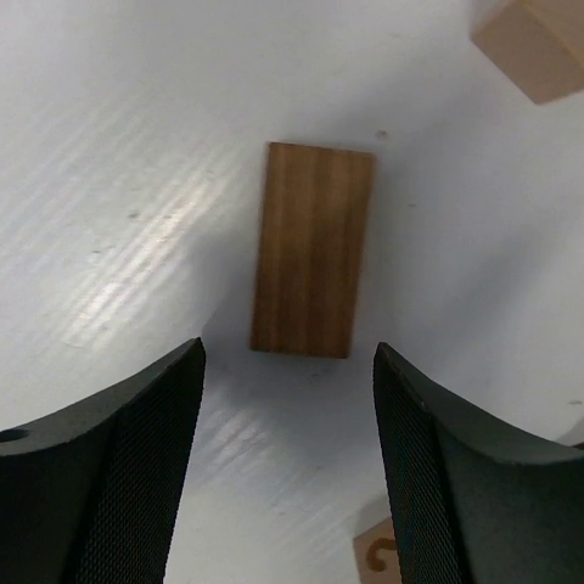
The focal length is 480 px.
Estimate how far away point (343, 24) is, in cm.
13.4
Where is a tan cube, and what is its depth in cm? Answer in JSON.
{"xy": [559, 48], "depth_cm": 11.2}
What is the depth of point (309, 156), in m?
0.128
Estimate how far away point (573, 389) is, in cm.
16.2
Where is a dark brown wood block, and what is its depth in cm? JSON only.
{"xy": [319, 187], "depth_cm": 13.0}
